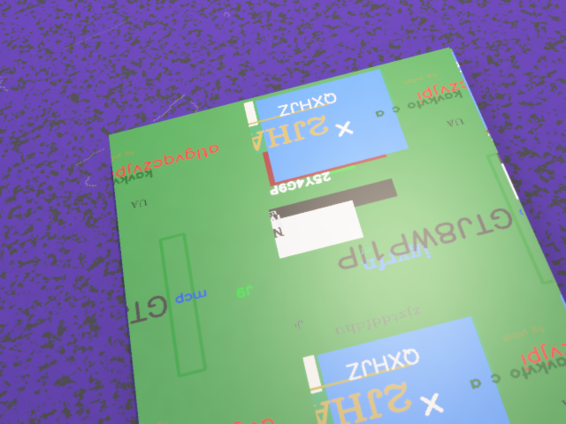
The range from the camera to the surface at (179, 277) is 40 cm.
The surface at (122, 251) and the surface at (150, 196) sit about 3 cm from each other.
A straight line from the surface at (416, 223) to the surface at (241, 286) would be 7 cm long.
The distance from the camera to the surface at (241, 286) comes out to 39 cm.
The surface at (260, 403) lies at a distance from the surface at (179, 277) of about 7 cm.
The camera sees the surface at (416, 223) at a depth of 40 cm.
